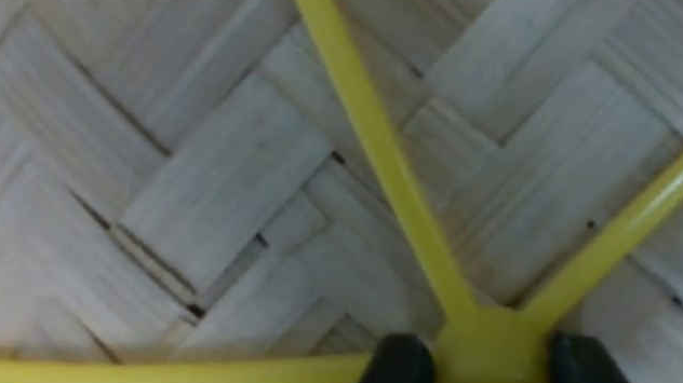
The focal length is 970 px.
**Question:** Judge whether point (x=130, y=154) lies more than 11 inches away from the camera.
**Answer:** Nope.

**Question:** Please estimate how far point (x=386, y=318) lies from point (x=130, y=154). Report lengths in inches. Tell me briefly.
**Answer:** Around 1.5 inches.

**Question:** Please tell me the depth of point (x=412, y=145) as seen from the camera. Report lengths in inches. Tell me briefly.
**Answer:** 4.8 inches or so.

